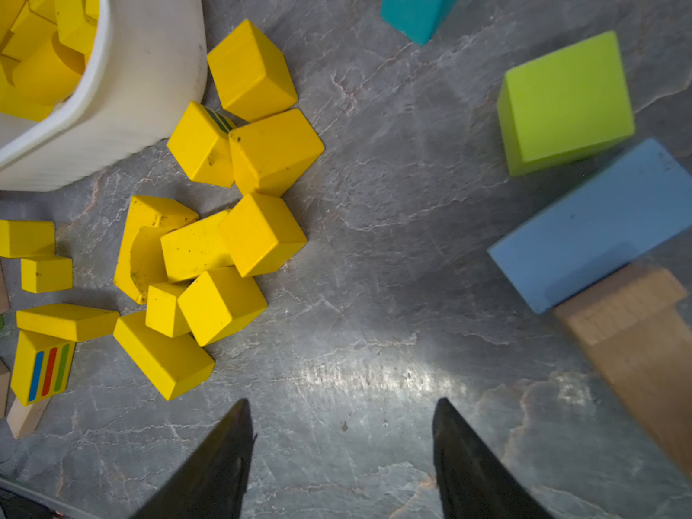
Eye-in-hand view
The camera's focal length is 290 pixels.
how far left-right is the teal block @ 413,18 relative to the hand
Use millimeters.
Right 32 millimeters.
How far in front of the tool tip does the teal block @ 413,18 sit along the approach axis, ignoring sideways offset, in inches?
3.9 inches.
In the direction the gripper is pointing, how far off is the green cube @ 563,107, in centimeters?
4.0 centimeters.
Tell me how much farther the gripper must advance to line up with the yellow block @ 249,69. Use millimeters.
99 millimeters.
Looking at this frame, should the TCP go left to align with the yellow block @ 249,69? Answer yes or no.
Yes.
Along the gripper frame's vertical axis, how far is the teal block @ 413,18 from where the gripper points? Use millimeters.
Up 117 millimeters.
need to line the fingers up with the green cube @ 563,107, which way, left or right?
Right.
